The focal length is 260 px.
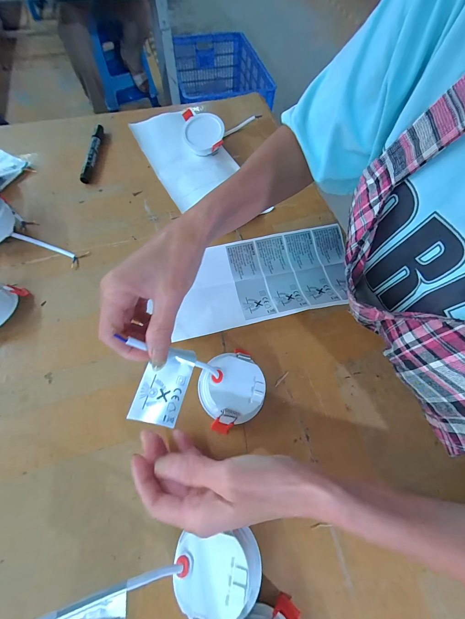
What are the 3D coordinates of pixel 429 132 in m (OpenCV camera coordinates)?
(0.125, -0.112, 0.166)

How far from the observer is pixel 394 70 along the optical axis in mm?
183

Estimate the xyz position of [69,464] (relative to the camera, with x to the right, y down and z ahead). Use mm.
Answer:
(-157, 149, 253)

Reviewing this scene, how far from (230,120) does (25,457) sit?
0.685 m

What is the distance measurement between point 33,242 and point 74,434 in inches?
10.79

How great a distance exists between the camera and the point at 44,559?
0.736ft

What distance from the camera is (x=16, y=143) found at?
18.28 inches

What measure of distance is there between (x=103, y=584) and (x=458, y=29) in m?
0.454

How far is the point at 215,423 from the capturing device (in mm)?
265

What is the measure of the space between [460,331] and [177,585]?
0.273 m

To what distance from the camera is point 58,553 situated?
0.743ft

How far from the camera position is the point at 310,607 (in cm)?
21.6

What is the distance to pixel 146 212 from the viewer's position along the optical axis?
406mm

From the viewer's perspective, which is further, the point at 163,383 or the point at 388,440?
the point at 388,440

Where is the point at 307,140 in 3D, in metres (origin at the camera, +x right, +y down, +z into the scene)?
(0.082, -0.185, 0.287)

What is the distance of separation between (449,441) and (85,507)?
325 mm

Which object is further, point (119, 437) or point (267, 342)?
point (267, 342)

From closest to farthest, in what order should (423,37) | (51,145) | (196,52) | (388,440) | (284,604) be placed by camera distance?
(423,37) → (284,604) → (388,440) → (51,145) → (196,52)

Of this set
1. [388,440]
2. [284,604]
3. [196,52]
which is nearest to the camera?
[284,604]

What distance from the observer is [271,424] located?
0.915 feet

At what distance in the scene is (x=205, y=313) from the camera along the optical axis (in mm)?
329

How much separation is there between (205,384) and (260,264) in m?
0.185

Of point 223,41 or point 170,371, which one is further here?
point 223,41
